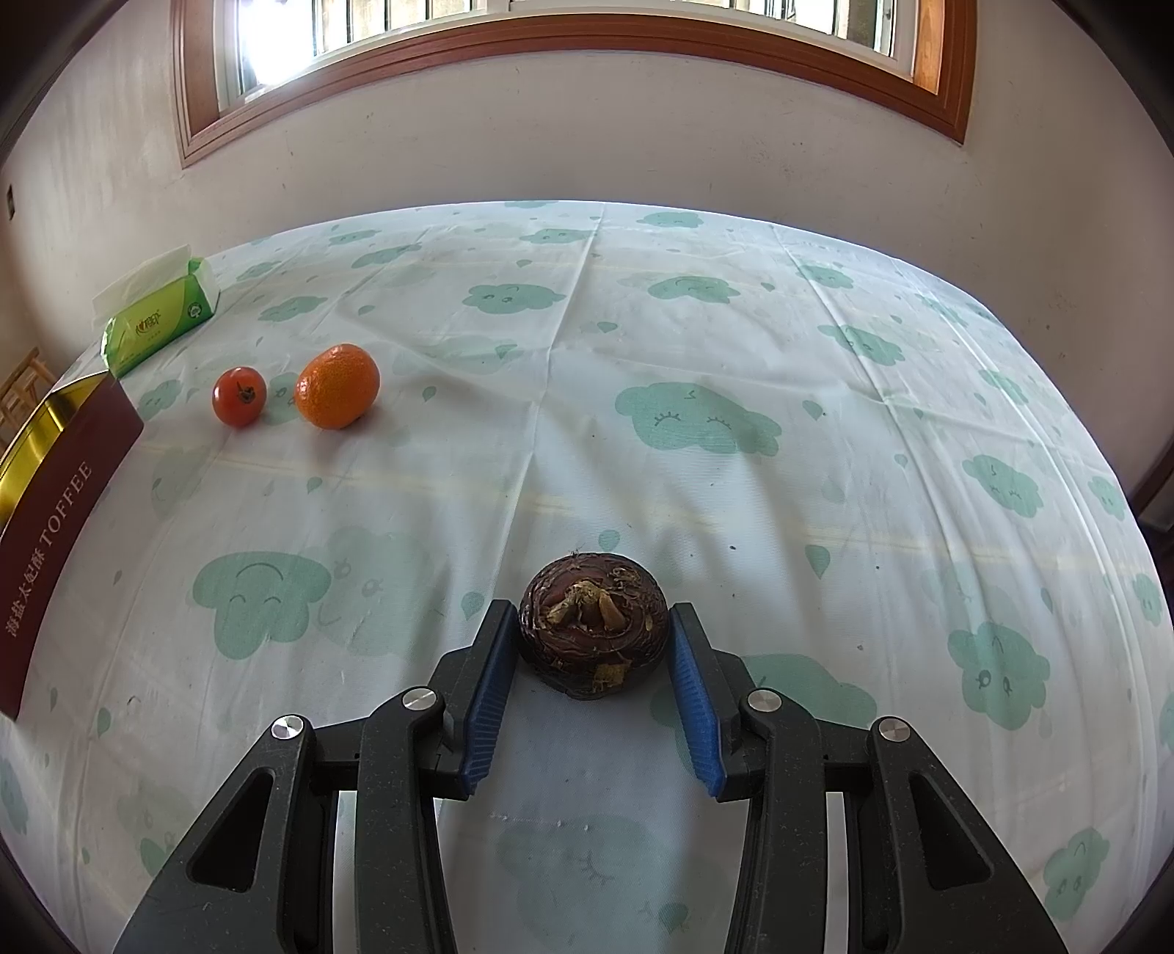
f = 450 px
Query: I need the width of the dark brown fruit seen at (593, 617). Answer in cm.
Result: Around 4 cm, I'd say.
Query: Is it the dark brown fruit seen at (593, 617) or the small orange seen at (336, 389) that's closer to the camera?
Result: Closer: the dark brown fruit
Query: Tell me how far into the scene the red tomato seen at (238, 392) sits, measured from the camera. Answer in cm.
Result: 17 cm from the camera.
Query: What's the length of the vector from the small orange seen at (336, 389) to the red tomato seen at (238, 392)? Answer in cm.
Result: I'd say 7 cm.
